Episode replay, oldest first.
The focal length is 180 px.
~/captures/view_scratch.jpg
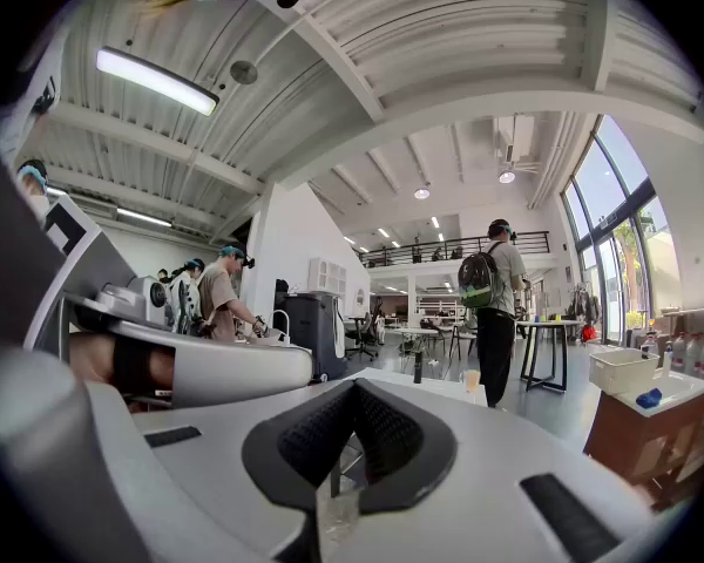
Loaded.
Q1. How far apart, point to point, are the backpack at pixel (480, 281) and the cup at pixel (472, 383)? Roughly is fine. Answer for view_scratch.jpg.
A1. approximately 76 centimeters

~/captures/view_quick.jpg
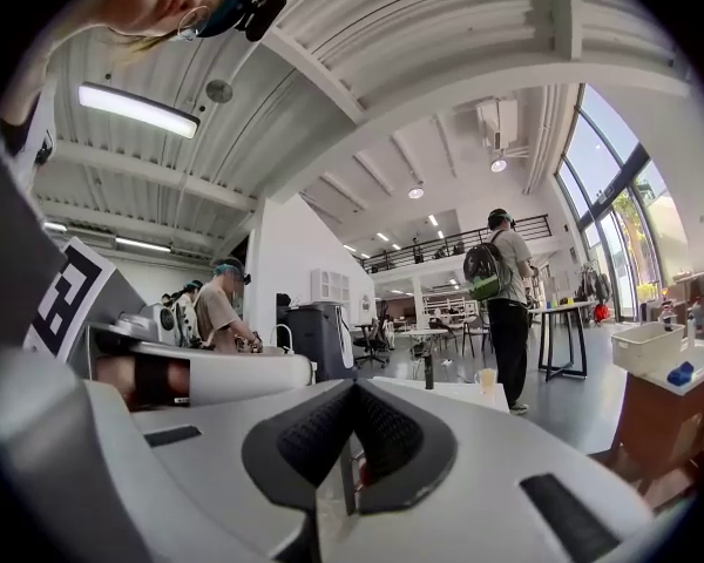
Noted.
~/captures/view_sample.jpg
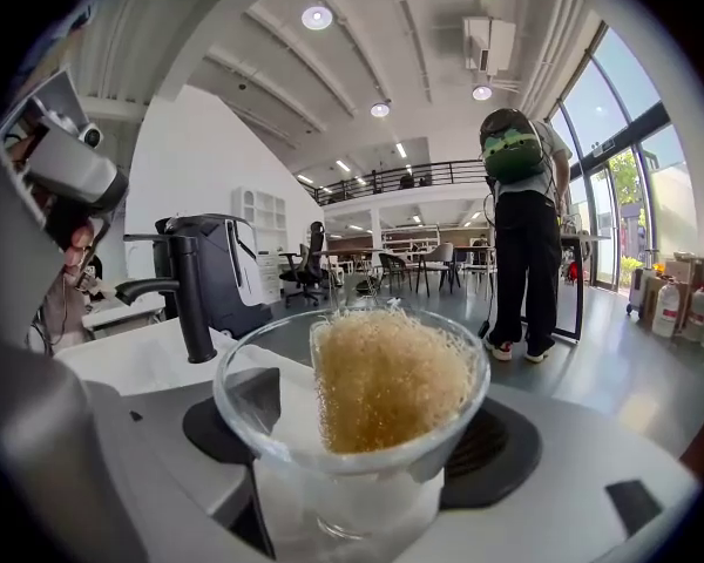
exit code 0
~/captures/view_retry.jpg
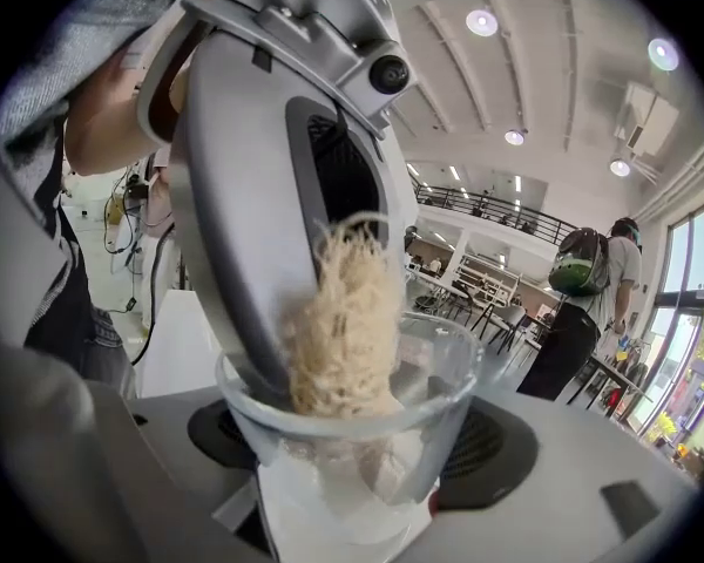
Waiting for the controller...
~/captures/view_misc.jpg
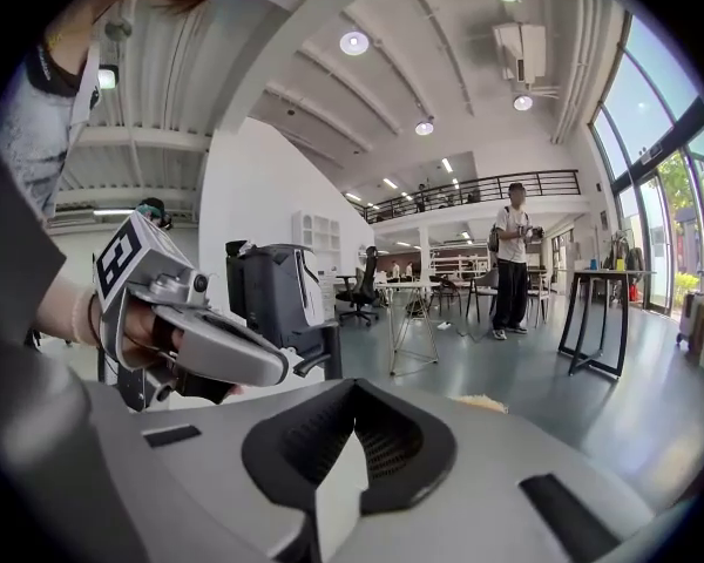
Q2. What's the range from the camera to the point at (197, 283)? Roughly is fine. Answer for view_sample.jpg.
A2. approximately 21 centimeters

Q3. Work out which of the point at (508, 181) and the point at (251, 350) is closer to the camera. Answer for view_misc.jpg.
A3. the point at (251, 350)

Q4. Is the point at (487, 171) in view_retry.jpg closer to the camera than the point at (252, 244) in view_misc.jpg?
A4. no

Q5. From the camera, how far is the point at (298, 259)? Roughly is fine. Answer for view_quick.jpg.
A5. approximately 335 centimeters

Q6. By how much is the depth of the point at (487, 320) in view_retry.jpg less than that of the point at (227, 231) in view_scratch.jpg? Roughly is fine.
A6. 117 centimeters

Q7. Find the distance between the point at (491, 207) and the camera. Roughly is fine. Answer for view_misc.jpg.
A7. approximately 419 centimeters

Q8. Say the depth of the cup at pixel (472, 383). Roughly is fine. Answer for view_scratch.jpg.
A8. approximately 67 centimeters

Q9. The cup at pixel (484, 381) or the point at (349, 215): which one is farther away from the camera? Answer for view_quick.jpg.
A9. the point at (349, 215)

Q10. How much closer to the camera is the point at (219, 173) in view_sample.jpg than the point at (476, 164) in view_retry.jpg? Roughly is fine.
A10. 271 centimeters

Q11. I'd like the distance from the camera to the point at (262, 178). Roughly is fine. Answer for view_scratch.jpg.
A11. approximately 218 centimeters

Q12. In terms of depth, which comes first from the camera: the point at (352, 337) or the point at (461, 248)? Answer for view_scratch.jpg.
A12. the point at (352, 337)

